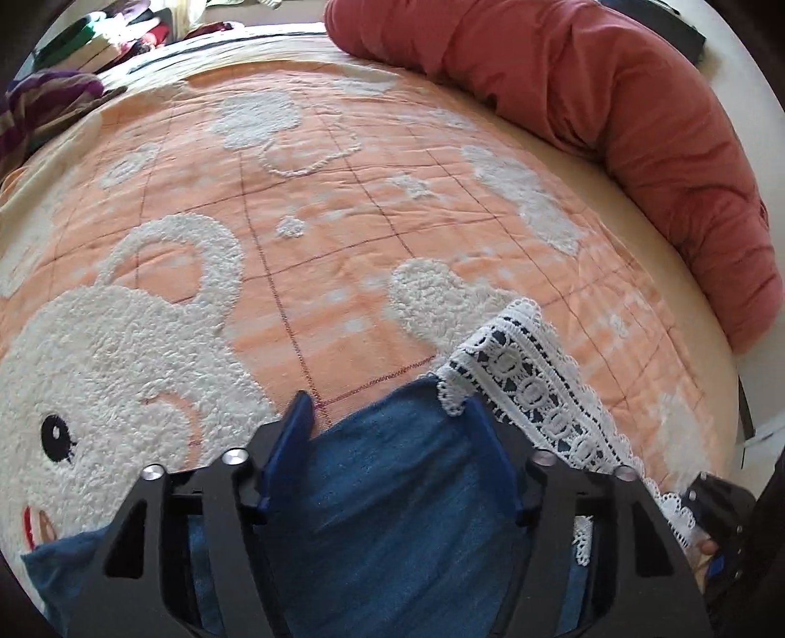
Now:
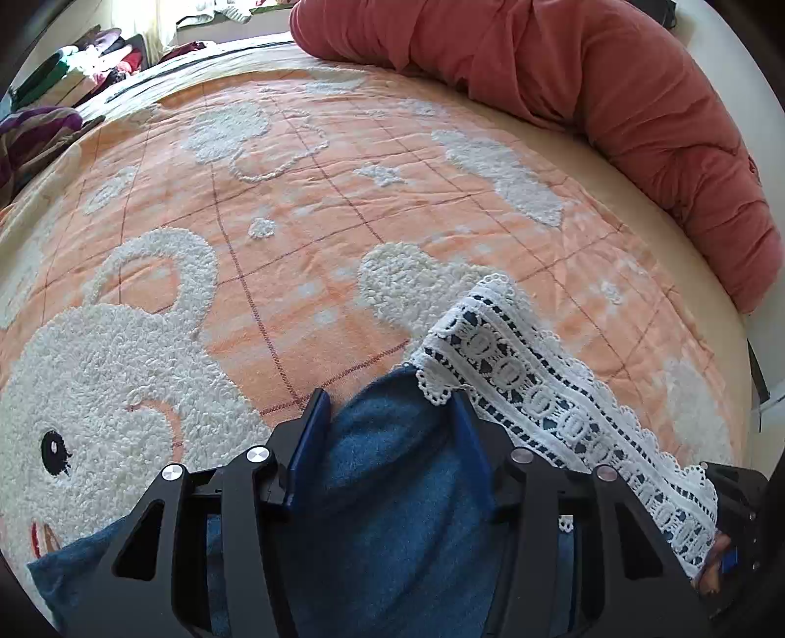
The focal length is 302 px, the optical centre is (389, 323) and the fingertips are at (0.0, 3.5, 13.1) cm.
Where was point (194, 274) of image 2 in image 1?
[219, 266]
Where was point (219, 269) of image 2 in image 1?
[245, 264]
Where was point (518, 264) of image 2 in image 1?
[538, 291]
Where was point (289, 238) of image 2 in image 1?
[320, 241]
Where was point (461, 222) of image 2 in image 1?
[488, 244]
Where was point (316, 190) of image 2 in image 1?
[348, 194]
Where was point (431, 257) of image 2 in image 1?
[458, 276]
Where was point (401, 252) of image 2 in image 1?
[430, 268]
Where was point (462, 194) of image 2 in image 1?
[489, 215]
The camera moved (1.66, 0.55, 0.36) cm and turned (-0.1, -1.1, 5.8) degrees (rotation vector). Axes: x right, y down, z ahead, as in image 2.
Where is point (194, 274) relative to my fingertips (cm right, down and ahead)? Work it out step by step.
Same point in image 1: (219, 266)
Lens distortion: too large to triangulate
Depth: about 14.1 cm
Right of the camera: about -10.8 cm
Down from the camera: about -2.7 cm
Offset = (right, down, depth) - fingertips = (-10.8, -2.7, 14.1) - (0.0, 3.5, 13.1) = (-10.8, -6.2, 1.0) cm
Between the fingers? no
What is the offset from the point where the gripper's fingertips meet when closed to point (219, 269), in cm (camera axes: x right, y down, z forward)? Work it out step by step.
Same point in image 1: (245, 264)
Lens distortion: too large to triangulate
Depth: about 14.5 cm
Right of the camera: about -9.3 cm
Down from the camera: about -3.0 cm
Offset = (right, down, depth) - fingertips = (-9.3, -3.0, 14.5) - (0.0, 3.5, 13.1) = (-9.3, -6.5, 1.4) cm
Between the fingers? no
